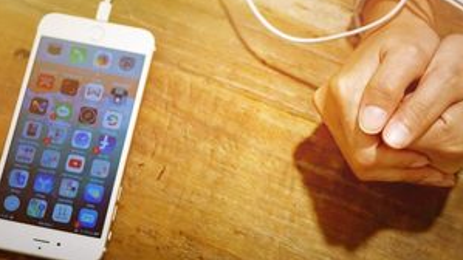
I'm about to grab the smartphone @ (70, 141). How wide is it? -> ~0.065 metres
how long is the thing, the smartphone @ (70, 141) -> ~0.133 metres
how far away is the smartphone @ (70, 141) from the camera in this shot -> ~0.334 metres
